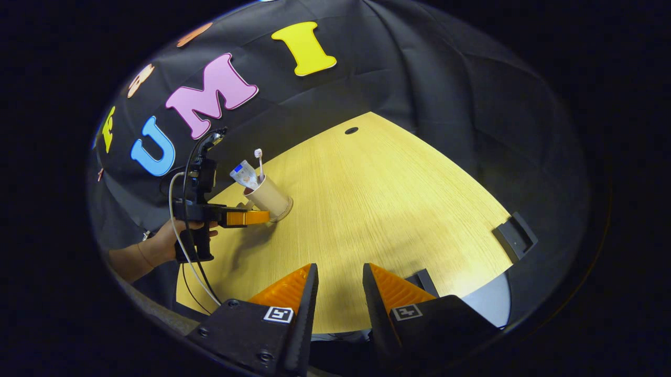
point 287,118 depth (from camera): 24 inches
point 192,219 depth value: 8 inches
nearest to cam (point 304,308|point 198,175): point 304,308
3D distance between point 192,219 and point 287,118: 22 inches
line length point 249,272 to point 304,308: 13 inches
